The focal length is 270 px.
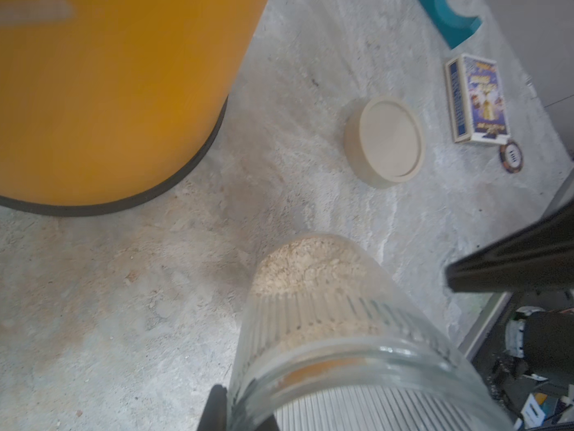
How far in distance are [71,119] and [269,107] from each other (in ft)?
0.596

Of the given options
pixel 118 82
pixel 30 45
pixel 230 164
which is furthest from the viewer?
pixel 230 164

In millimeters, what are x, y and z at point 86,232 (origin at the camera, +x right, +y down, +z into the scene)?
(-134, 10, 163)

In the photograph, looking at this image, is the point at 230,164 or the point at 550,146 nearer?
the point at 230,164

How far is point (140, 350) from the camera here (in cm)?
16.6

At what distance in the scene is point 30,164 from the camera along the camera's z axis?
9.6 centimetres

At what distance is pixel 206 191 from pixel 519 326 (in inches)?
13.96

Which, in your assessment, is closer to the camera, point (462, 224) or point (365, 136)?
point (365, 136)

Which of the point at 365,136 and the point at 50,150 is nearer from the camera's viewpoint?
the point at 50,150

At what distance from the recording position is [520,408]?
12.28 inches

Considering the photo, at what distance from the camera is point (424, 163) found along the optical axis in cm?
32.8

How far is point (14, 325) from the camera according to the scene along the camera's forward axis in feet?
0.446

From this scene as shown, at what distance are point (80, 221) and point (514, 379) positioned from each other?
0.428 metres

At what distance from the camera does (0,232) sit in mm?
140

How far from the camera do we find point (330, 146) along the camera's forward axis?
10.67 inches

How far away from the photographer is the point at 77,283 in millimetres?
155

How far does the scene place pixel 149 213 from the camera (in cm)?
18.4

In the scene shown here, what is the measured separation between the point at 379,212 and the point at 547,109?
407 millimetres

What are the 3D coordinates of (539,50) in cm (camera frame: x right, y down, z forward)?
(34.8, -21.6, 47.9)

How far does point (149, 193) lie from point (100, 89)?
0.366 feet

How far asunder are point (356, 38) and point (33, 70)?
308 mm

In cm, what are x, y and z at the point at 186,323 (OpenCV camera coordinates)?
(-7.3, 7.2, 18.4)

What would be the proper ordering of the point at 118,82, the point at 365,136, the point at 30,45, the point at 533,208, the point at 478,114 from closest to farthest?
the point at 30,45 → the point at 118,82 → the point at 365,136 → the point at 478,114 → the point at 533,208
